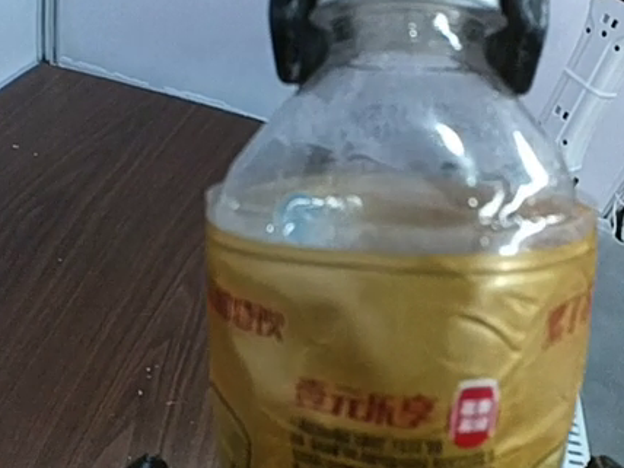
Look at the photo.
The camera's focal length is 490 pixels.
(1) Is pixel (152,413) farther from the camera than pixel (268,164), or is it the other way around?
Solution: pixel (152,413)
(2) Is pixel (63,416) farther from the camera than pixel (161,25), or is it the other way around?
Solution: pixel (161,25)
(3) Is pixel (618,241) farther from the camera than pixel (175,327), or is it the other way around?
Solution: pixel (618,241)
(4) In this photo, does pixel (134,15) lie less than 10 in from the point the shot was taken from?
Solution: no
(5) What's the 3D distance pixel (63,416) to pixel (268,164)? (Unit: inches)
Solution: 13.8
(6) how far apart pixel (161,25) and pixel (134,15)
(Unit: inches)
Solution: 2.0
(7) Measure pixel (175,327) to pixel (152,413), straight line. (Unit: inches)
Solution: 3.4
